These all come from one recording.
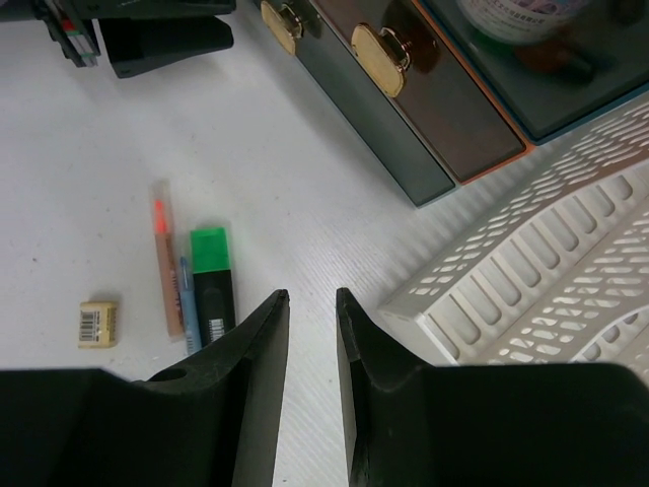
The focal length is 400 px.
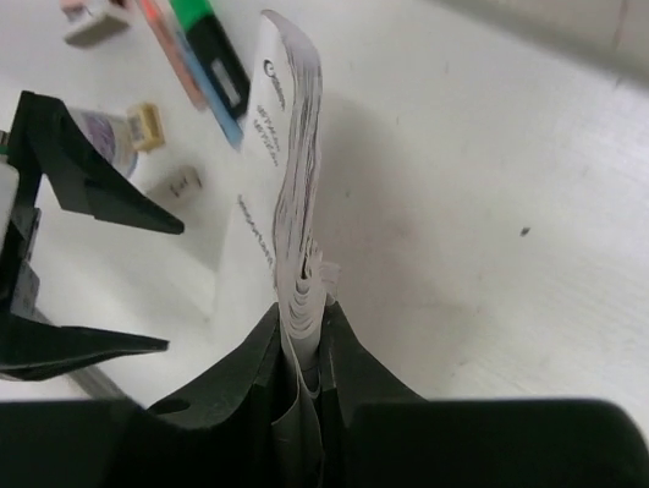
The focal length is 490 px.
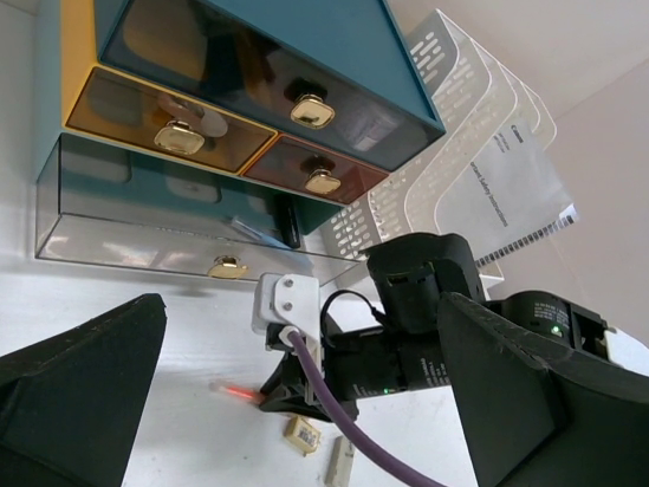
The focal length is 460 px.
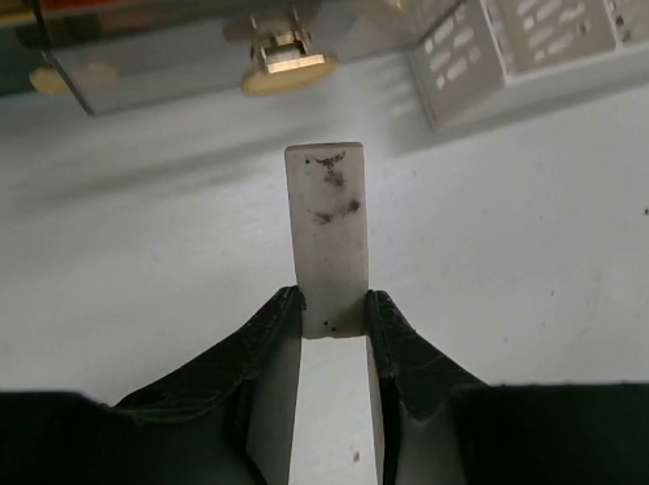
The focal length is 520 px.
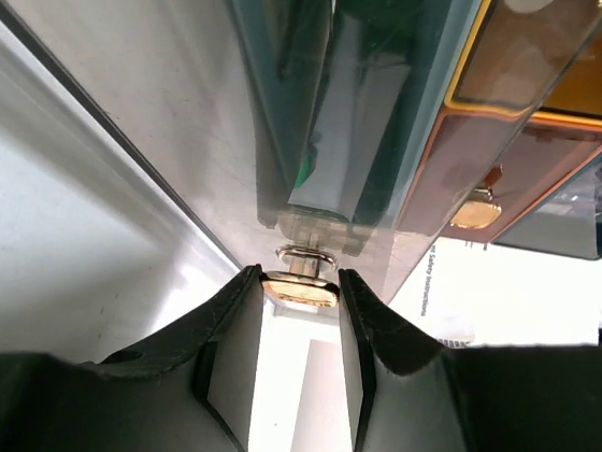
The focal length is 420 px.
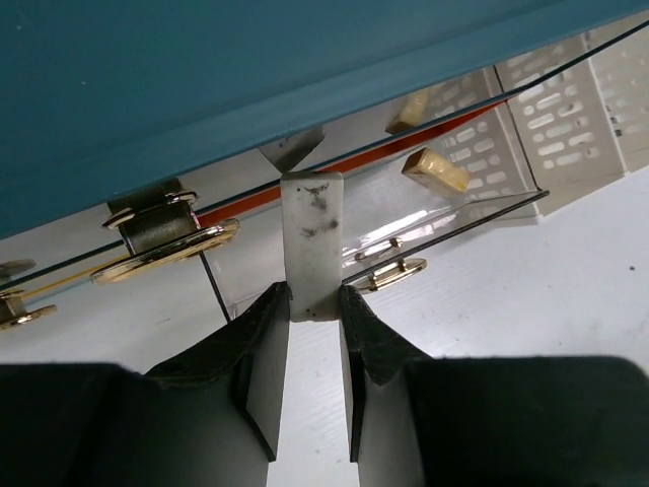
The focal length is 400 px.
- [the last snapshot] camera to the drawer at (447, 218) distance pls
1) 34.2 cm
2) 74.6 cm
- 1)
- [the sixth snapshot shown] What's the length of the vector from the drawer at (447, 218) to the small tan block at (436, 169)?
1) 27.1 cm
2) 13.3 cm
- 2)
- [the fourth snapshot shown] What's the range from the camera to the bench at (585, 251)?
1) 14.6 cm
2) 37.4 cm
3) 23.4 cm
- 2)
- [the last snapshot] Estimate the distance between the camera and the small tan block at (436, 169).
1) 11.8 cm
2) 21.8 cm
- 2)
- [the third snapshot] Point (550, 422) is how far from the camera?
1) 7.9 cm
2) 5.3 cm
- 1)
